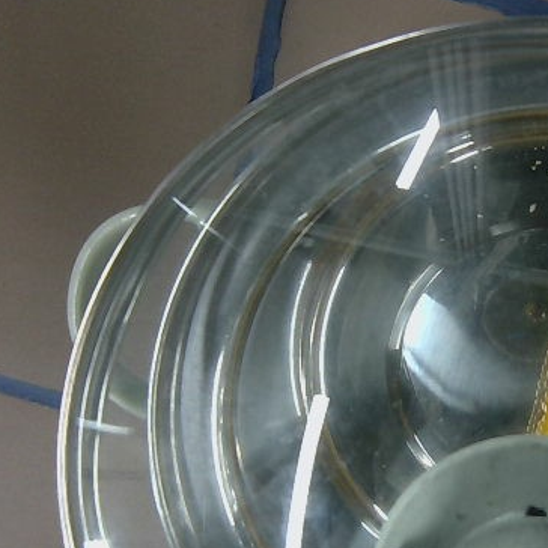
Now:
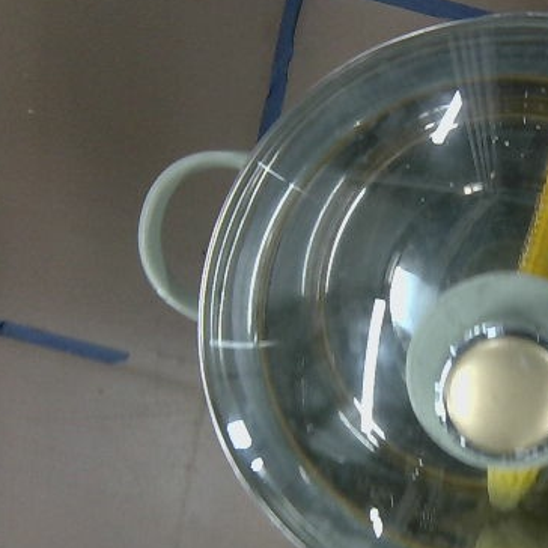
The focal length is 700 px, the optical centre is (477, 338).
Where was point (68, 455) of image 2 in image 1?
[30, 513]
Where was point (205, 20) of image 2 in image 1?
[172, 5]
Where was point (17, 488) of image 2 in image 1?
out of view
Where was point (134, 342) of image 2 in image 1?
hidden
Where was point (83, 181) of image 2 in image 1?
[33, 201]
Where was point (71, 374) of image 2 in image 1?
[29, 423]
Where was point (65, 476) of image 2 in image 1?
[28, 535]
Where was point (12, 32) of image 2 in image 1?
out of view
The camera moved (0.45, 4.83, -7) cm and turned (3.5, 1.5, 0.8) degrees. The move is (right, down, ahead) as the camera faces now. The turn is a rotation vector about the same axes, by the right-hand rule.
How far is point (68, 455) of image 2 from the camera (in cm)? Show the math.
In image 1: (30, 513)
Lens distortion: small
Without the rotation = (30, 513) rotated by (-3.5, -1.5, -0.8) degrees = (-2, 569)
Parallax in y = 569 - 455 = 114 px
Pixels from centre = 569 - 338 = 231 px
Depth = (focal length * move down - pixels from centre * move ahead) / parallax = (700 * 4.83 - 231 * (-7)) / 114 = (3381 - (-1617)) / 114 = 4998 / 114 = 43.8 cm
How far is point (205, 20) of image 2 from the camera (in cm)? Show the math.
In image 1: (172, 5)
Lens distortion: small
Without the rotation = (172, 5) rotated by (-3.5, -1.5, -0.8) degrees = (154, 57)
Parallax in x = 154 - 205 = -51 px
Pixels from centre = 154 - 477 = -323 px
Depth = (focal length * move right - pixels from centre * move ahead) / parallax = (700 * 0.45 - (-323) * (-7)) / (-51) = (315 - 2261) / (-51) = -1946 / (-51) = 38.2 cm
